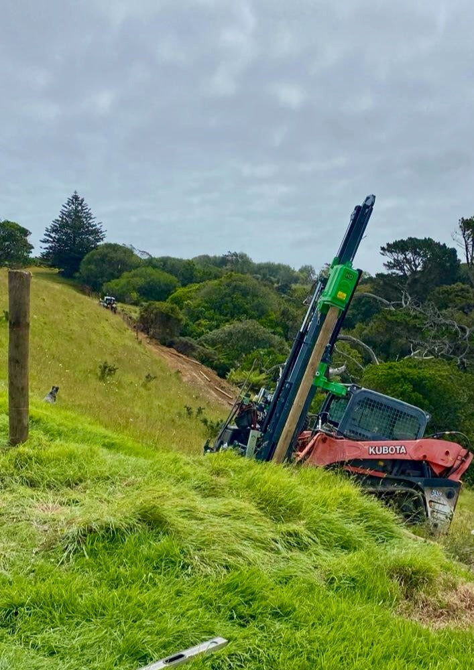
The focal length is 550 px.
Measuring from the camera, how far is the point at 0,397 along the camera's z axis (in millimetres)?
8062

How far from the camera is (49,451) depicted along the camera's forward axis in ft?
16.6

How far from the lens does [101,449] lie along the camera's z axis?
6.23m

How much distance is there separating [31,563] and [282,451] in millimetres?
3734

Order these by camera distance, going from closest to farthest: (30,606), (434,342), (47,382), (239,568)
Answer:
(30,606), (239,568), (47,382), (434,342)

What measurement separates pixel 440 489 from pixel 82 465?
435 centimetres

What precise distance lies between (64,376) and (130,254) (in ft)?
131

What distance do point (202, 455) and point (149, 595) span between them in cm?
370

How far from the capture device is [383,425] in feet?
24.5

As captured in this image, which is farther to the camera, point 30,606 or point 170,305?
point 170,305

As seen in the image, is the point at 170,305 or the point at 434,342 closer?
the point at 434,342

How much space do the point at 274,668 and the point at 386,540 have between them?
2.37m

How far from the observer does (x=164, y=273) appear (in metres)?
50.6

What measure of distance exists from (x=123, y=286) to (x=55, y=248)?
1397 cm

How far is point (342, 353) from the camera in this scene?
18719 millimetres

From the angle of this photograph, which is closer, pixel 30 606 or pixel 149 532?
pixel 30 606

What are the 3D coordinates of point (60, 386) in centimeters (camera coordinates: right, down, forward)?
(-390, 115, 1209)

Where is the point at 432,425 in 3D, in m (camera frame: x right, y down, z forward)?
(6.42, 2.98, 17.98)

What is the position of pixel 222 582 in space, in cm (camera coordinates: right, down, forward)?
(-8, 149, 330)

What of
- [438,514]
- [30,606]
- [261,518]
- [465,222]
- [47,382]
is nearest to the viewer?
[30,606]

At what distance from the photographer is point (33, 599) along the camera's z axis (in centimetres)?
294

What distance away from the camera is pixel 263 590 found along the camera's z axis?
329 cm

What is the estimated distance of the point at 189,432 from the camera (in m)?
13.1
